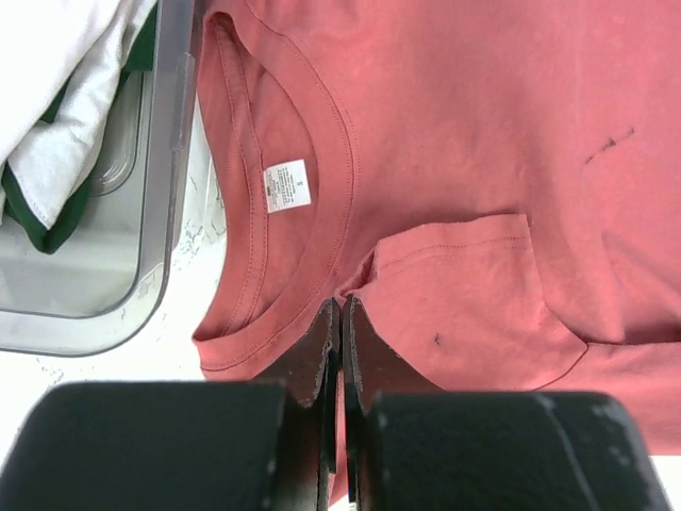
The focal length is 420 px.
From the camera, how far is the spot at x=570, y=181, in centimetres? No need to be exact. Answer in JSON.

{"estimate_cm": 25}

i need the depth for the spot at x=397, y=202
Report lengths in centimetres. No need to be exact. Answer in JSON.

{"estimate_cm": 25}

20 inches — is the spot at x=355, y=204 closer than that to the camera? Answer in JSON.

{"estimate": true}

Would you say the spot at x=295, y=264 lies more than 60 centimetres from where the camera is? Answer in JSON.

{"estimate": false}

